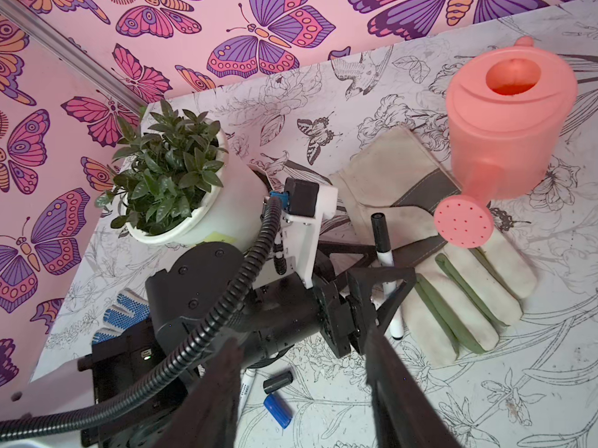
A caption banner slides in from one edge of the photo. From which edge, top or bottom, must it come to cover the black cap at (380, 225) before the blue pen cap at (273, 403)?
Top
Sliding the blue pen cap at (273, 403) toward the black cap at (380, 225)? Push it left or right, as the camera sees it?
Right
To push the blue pen cap at (273, 403) away from the black cap at (380, 225), which side of the blue pen cap at (273, 403) does my hand go on, left or right, from the camera's view?
Right
With y measured downward from the top of the image, whose center has the lower y number, the blue pen cap at (273, 403) or the black cap at (380, 225)?
The black cap
